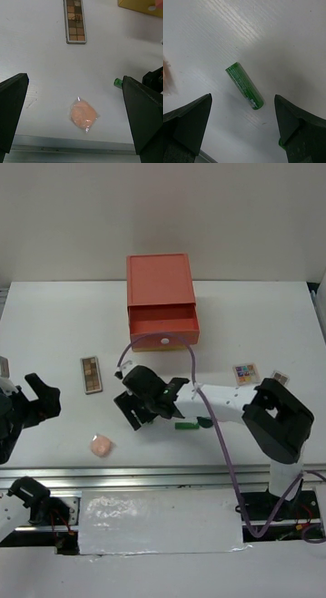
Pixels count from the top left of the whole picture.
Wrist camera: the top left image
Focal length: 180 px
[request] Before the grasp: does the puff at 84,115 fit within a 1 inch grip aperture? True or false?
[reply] false
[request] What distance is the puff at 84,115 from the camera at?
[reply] ~15.5 inches
